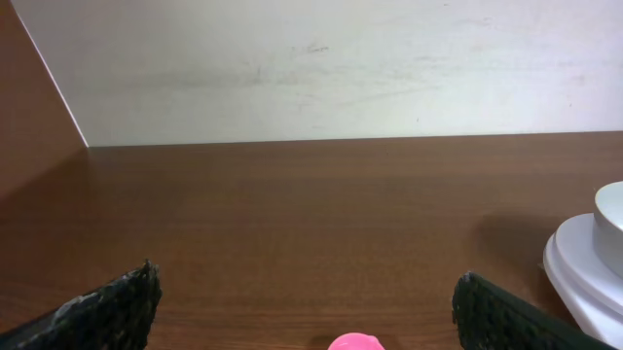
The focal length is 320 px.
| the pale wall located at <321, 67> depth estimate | 57 cm |
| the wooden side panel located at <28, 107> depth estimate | 58 cm |
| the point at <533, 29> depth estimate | 51 cm |
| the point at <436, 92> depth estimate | 57 cm |
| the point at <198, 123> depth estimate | 64 cm |
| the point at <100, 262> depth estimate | 37 cm |
